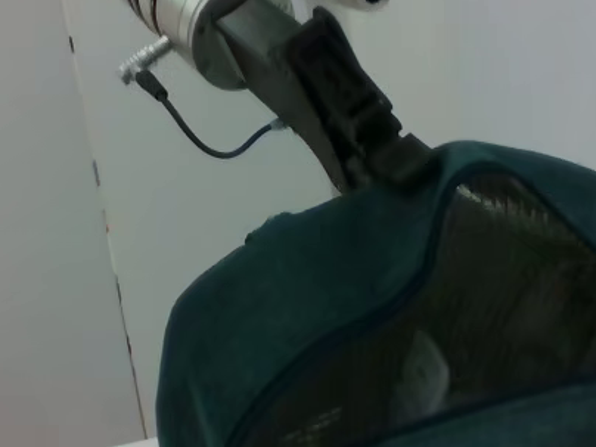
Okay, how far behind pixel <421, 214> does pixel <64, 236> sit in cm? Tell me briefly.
About 120.5 centimetres.
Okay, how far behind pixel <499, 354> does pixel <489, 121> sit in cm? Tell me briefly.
About 56.6 centimetres.
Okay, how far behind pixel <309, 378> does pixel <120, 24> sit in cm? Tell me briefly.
About 113.0 centimetres.
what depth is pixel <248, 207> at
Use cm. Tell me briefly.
151.3 centimetres.
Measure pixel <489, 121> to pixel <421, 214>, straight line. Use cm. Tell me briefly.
Somewhere around 58.0 centimetres.
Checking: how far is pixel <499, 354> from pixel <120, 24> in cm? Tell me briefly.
Best guess: 122.5 centimetres.
